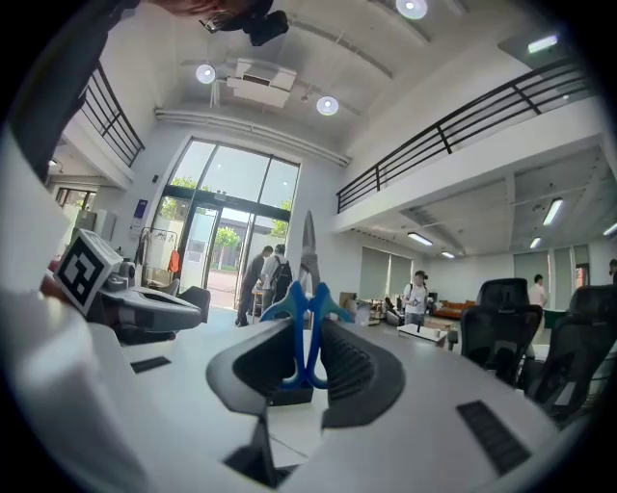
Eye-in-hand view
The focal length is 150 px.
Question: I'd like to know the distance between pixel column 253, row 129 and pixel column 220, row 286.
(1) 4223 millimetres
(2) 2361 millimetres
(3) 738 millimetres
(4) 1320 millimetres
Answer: (1)

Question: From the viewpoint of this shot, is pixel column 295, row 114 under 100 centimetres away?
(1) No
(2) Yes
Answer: (1)

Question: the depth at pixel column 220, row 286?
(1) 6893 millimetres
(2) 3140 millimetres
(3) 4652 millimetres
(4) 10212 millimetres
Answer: (2)

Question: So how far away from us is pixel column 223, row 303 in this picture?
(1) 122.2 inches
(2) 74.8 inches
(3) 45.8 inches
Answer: (1)

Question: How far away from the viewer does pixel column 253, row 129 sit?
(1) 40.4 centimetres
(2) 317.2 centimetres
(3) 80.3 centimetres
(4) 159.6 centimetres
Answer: (2)

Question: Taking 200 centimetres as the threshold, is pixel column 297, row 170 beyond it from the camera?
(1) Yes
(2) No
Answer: (1)

